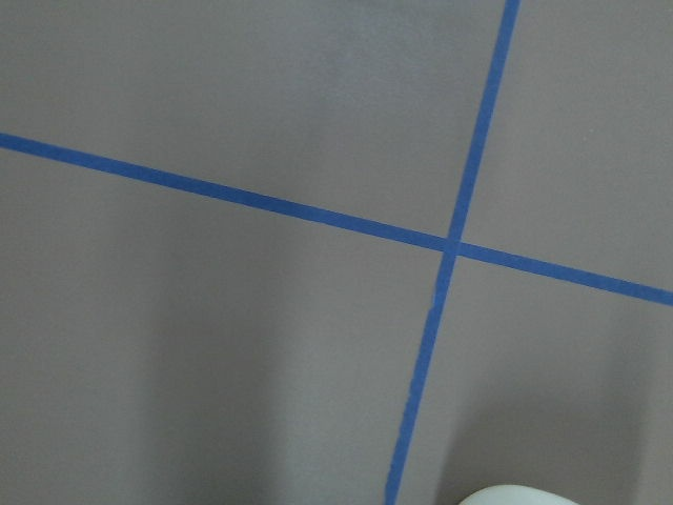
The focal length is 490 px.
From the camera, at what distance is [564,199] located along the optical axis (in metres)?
0.349

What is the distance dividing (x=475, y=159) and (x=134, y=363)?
0.282m

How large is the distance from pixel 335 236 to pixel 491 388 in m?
0.157

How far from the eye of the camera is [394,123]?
0.345 m

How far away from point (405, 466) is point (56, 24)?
0.397 meters

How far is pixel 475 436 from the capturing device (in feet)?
1.149

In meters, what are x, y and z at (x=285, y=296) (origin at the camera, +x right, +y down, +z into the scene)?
(-0.037, 0.032, 0.345)

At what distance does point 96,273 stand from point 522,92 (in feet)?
1.074

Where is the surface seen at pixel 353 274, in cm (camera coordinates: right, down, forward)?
(1.1, 1.7, 34.6)

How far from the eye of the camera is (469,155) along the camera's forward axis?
347 millimetres

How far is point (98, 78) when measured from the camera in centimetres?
33.8

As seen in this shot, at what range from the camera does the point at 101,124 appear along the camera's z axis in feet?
1.111

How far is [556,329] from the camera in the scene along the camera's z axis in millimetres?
351

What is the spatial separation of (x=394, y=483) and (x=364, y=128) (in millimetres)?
255

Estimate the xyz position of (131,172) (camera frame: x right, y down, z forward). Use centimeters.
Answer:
(-14.4, -5.5, 34.0)

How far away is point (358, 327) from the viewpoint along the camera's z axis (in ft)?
1.138

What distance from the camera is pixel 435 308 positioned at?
348 mm
